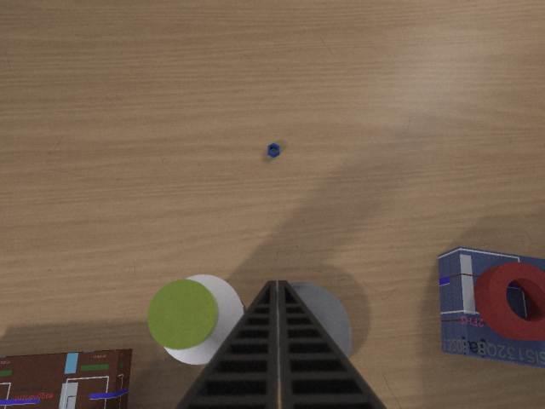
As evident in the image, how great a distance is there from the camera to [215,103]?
1.220ft

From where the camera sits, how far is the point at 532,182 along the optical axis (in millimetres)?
347

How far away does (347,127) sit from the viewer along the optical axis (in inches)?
14.39

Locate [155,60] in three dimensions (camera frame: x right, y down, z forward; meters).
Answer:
(-0.143, -0.175, 0.392)

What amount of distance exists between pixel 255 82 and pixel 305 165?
125 millimetres

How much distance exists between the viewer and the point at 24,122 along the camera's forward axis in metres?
0.355

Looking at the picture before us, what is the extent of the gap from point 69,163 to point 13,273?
0.117m

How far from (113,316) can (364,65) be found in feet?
1.282

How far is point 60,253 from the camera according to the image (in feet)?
0.995

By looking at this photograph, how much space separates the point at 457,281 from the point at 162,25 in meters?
0.443

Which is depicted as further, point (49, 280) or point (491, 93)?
point (491, 93)

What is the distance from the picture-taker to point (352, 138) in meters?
0.360

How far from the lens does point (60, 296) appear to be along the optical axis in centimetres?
28.9

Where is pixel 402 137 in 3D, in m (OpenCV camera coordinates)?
(0.146, -0.075, 0.363)

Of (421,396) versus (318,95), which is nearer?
(421,396)

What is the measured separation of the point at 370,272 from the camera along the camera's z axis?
306mm

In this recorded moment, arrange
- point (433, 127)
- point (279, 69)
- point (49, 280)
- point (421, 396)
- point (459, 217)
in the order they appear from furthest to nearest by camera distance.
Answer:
1. point (279, 69)
2. point (433, 127)
3. point (459, 217)
4. point (49, 280)
5. point (421, 396)
